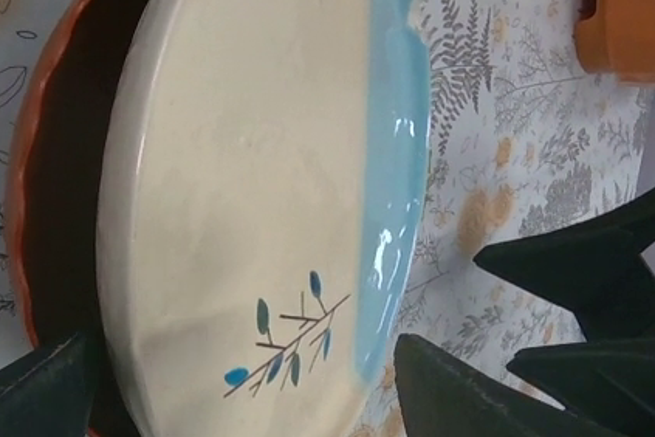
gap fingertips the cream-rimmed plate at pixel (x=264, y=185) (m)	0.053
